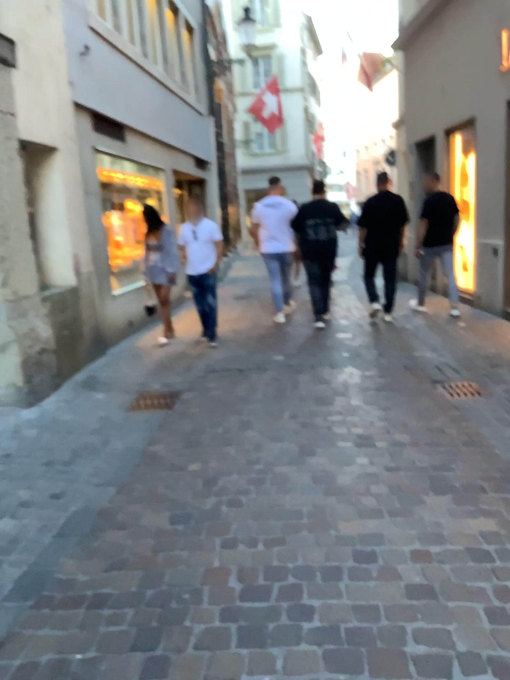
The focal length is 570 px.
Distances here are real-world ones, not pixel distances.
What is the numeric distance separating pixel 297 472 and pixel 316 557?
0.79m

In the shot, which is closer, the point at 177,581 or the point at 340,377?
the point at 177,581

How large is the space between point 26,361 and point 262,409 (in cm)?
197

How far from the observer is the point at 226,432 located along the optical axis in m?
3.65

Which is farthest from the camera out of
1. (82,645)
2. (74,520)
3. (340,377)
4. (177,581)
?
(340,377)

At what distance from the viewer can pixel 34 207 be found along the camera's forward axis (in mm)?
4570

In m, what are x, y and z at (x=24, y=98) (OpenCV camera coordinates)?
(-1.76, -1.79, 4.38)

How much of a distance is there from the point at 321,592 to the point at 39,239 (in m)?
3.72

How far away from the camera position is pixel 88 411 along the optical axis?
4.27 m

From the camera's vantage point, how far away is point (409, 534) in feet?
7.82

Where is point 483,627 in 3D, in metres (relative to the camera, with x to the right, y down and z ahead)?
(0.74, 0.95, 1.84)

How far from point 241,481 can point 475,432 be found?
1.65 m

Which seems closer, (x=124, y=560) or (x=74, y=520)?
(x=124, y=560)

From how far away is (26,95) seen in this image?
4406 mm

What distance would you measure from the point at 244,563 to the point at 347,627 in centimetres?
54

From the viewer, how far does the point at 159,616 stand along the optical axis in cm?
197

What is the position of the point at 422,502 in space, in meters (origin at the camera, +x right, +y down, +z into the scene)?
(0.78, 0.79, 2.65)

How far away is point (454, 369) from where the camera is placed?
4.53 metres

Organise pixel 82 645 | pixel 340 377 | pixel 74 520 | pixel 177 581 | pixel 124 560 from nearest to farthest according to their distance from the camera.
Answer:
pixel 82 645, pixel 177 581, pixel 124 560, pixel 74 520, pixel 340 377

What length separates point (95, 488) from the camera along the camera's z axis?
3.04 m

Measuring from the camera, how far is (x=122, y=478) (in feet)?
10.3

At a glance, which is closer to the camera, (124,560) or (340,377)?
(124,560)

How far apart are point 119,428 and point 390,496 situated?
199 cm
